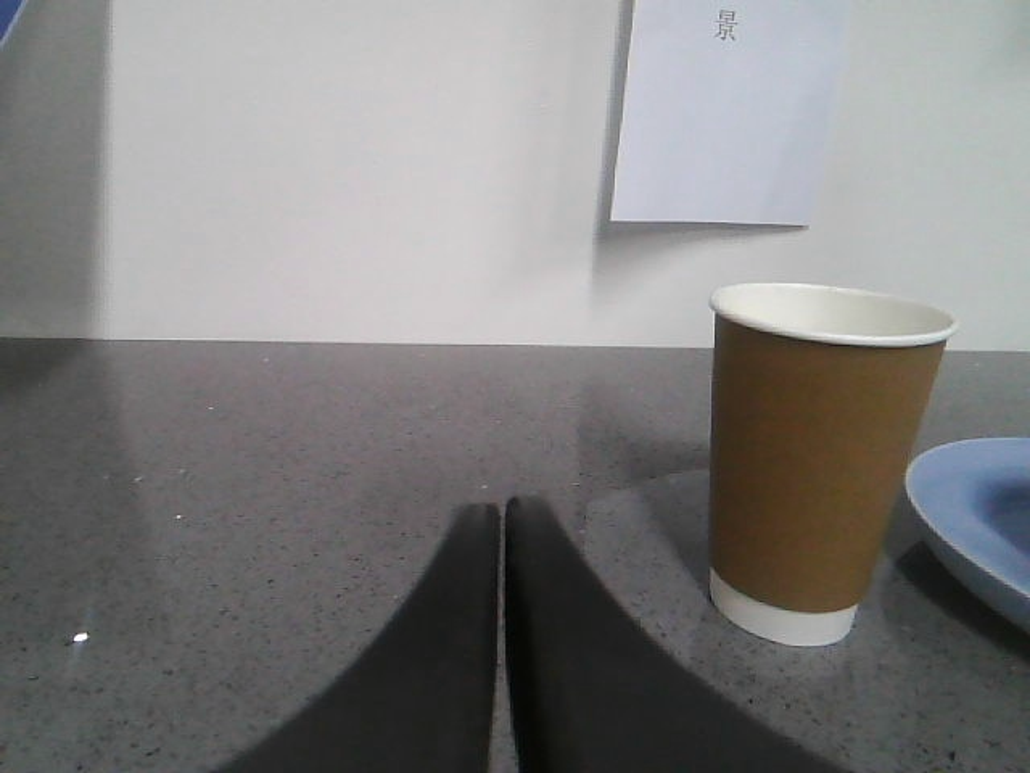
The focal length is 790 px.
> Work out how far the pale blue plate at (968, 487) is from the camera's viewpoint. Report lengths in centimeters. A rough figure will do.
About 42cm.
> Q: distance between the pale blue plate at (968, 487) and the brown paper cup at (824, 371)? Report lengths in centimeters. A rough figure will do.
Somewhere around 21cm.
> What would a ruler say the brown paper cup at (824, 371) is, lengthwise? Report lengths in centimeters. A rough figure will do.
Maybe 15cm.
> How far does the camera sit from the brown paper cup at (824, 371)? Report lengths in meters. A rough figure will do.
I'd say 0.28m.
